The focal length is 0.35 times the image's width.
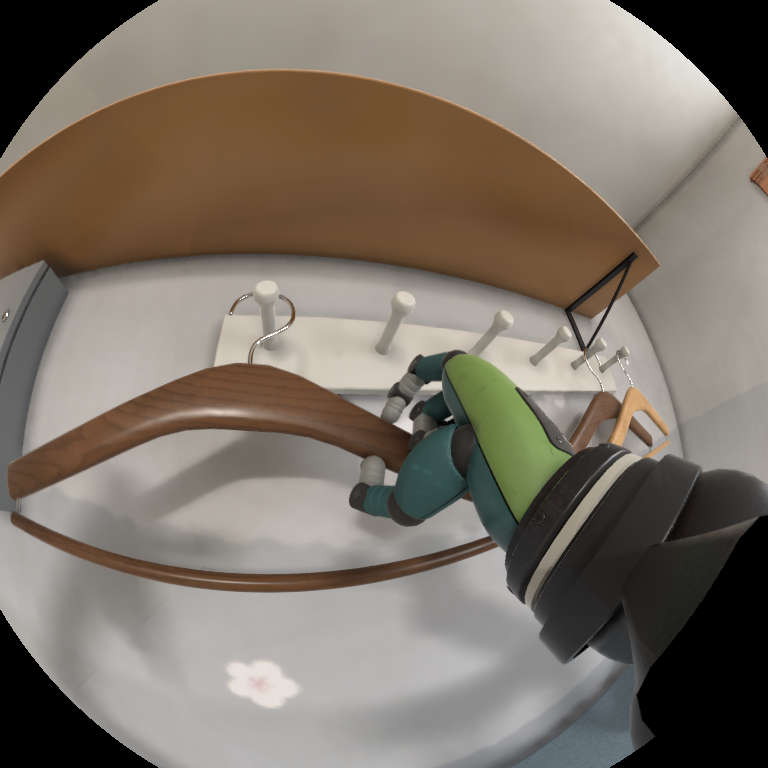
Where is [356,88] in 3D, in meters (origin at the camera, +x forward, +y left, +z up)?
(0.140, 0.026, 0.277)

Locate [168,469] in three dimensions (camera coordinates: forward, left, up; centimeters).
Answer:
(20.2, 22.0, -8.7)

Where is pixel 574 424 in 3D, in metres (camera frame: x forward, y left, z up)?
(0.387, -0.335, -0.071)

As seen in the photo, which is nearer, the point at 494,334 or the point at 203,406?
the point at 203,406

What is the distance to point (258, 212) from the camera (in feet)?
0.865

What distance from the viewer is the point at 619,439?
0.953ft

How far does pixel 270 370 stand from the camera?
175mm

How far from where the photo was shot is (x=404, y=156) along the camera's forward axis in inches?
8.68

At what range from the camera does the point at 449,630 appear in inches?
8.37

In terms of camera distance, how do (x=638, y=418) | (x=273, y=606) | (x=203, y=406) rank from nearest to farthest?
1. (x=203, y=406)
2. (x=273, y=606)
3. (x=638, y=418)

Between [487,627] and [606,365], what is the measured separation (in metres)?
0.533

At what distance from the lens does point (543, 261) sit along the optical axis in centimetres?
37.9

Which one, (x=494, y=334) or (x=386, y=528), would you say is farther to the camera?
(x=494, y=334)

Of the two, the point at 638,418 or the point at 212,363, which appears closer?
the point at 212,363

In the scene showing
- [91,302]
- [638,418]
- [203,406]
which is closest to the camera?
[203,406]

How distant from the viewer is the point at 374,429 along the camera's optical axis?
17.9 centimetres

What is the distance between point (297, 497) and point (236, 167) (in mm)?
362

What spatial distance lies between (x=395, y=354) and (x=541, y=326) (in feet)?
1.114

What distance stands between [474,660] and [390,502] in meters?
0.328

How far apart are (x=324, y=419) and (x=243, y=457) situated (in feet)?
0.425

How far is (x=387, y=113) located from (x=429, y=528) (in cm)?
43.7

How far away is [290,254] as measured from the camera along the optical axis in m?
0.342

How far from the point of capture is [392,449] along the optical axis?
0.576 feet
